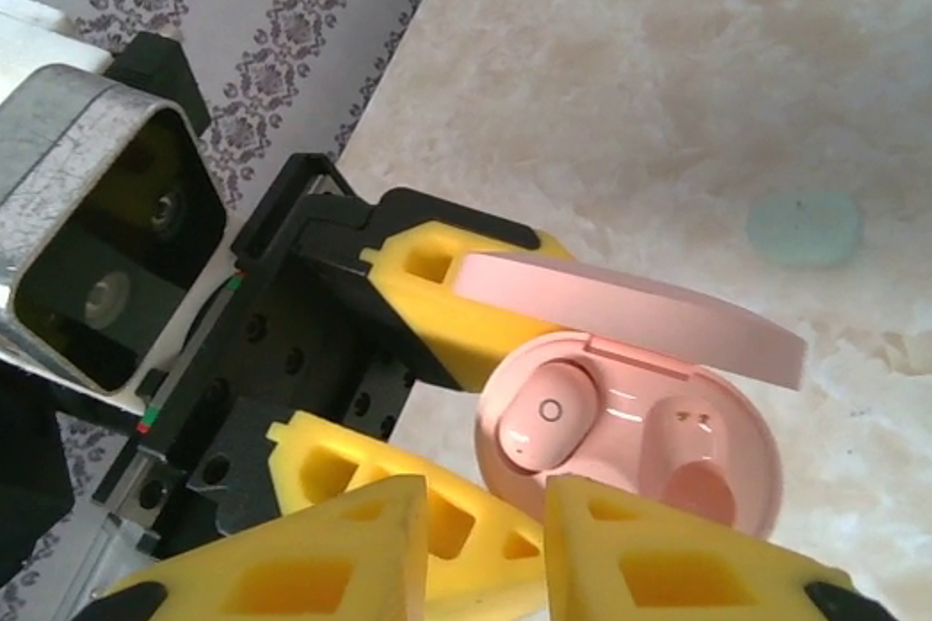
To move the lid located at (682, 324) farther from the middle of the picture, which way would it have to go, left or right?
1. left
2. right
2
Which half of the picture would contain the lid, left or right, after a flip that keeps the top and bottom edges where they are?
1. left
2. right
1
